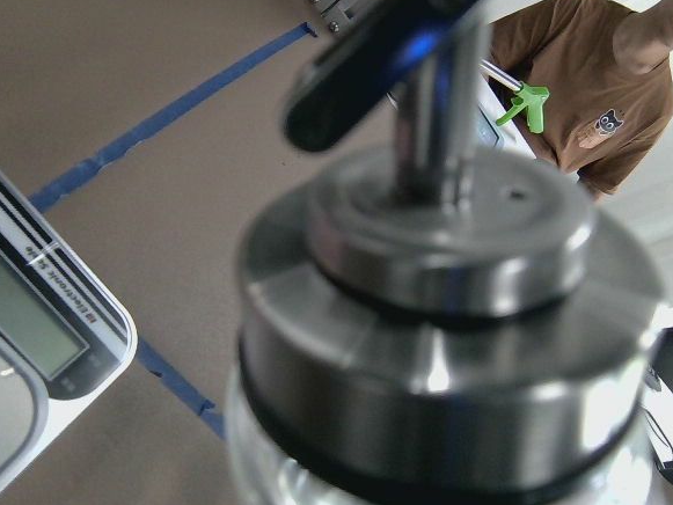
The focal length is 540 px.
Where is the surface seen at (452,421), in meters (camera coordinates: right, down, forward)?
(0.030, 0.044, 0.138)

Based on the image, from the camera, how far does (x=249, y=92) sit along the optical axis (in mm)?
403

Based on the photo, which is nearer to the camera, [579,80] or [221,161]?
[221,161]

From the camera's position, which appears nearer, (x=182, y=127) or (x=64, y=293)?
(x=64, y=293)

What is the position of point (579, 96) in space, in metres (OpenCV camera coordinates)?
(0.622, -0.399, 1.350)

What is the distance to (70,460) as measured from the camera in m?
0.223

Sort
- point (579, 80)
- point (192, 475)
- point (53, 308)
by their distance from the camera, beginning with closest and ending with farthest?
point (53, 308) < point (192, 475) < point (579, 80)

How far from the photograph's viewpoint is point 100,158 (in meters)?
0.289

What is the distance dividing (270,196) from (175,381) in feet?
0.499

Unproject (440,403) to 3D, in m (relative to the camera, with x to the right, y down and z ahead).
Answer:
(0.027, 0.039, 0.136)

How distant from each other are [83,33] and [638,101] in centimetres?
139.5

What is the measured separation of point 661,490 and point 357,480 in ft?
2.588

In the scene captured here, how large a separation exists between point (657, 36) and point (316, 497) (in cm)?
144.9

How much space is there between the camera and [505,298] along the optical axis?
0.506 ft

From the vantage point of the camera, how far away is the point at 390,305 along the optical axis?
15.5 cm

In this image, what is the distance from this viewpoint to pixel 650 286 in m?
0.221

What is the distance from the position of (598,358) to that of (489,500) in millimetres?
54

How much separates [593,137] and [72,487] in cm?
147.1

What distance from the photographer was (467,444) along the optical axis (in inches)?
5.56

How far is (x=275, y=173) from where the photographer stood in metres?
0.389

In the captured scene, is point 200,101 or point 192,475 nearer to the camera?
point 192,475

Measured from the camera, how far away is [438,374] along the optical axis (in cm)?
14.0

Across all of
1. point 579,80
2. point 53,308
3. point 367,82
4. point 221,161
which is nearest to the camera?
point 367,82
